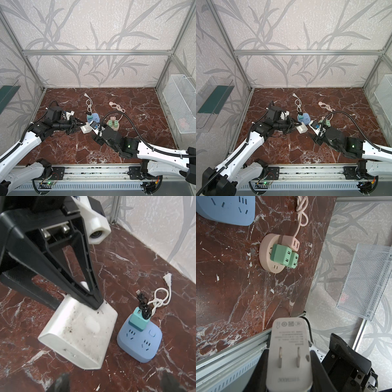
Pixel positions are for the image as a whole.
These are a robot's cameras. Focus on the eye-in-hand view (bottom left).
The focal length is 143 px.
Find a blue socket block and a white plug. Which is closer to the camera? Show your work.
Blue socket block: pixel (142, 343), depth ≈ 34.1 cm
White plug: pixel (80, 336), depth ≈ 11.5 cm
Compare the depths: 11.5 < 34.1
Answer: white plug
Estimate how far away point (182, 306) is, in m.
0.490
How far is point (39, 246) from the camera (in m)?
0.098
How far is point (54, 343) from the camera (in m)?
0.113
